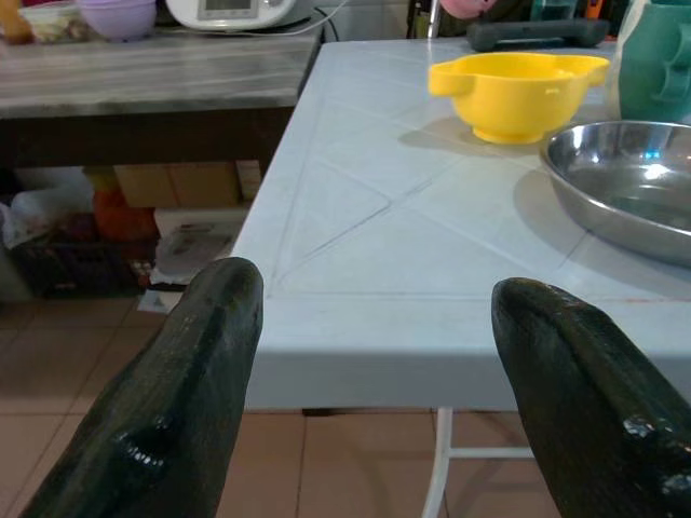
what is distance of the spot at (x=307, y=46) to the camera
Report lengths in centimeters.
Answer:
Roughly 73.7 cm.
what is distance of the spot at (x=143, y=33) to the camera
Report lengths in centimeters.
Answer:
Roughly 85.8 cm.
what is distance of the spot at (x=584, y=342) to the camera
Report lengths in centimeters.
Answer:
Roughly 7.0 cm.
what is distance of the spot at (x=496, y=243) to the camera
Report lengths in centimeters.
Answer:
Roughly 24.2 cm.
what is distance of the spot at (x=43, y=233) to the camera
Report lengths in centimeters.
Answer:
Roughly 121.8 cm.
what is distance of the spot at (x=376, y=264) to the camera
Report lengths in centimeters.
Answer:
Roughly 22.8 cm.
